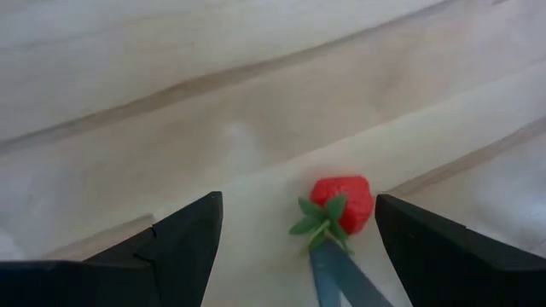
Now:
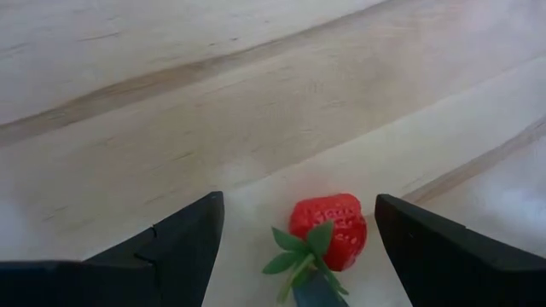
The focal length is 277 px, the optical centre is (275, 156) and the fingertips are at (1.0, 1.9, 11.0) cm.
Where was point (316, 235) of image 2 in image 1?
[332, 205]
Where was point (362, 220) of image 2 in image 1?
[370, 195]
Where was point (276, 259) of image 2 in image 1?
[300, 222]
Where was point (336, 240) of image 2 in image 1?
[348, 209]
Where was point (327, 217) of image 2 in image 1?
[341, 191]
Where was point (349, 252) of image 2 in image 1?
[359, 219]
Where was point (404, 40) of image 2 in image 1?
[411, 50]
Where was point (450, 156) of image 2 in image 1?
[449, 149]
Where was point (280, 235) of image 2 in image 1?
[303, 204]
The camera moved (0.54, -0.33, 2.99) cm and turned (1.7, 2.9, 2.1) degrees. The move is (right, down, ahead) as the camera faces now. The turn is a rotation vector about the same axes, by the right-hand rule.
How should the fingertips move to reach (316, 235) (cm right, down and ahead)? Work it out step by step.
Match in image 1: (332, 205)
Lens distortion: small
Without the rotation = (332, 205) rotated by (-1.7, -2.9, -2.1) degrees = (320, 211)
Parallax in y = 211 - 235 = -24 px
Pixels from centre = 211 - 156 = 55 px
Depth = (focal length × move down - pixels from centre × move ahead) / parallax = (277 × (-0.33) - 55 × 2.99) / (-24) = (-91.41 - 164.45) / (-24) = -255.86 / (-24) = 10.7 cm
Right of the camera = (x - centre x) × depth / focal length = (316 - 275) × 10.7 / 277 = 1.6 cm
Down from the camera = (y - centre y) × depth / focal length = (235 - 156) × 10.7 / 277 = 3.1 cm
From the fingertips = (right, down, depth) - fingertips = (1.6, 3.1, 10.7) - (1.0, 1.9, 11.0) = (0.6, 1.2, -0.3) cm
If I closed now, would that point be between the fingertips? yes
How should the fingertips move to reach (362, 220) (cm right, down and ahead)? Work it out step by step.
Match in image 1: (370, 195)
Lens distortion: small
Without the rotation = (370, 195) rotated by (-1.7, -2.9, -2.1) degrees = (356, 200)
Parallax in y = 200 - 220 = -20 px
Pixels from centre = 200 - 156 = 44 px
Depth = (focal length × move down - pixels from centre × move ahead) / parallax = (277 × (-0.33) - 44 × 2.99) / (-20) = (-91.41 - 131.56) / (-20) = -222.97 / (-20) = 11.1 cm
Right of the camera = (x - centre x) × depth / focal length = (362 - 275) × 11.1 / 277 = 3.5 cm
Down from the camera = (y - centre y) × depth / focal length = (220 - 156) × 11.1 / 277 = 2.6 cm
From the fingertips = (right, down, depth) - fingertips = (3.5, 2.6, 11.1) - (1.0, 1.9, 11.0) = (2.5, 0.7, 0.1) cm
If I closed now, would that point be between the fingertips? maybe
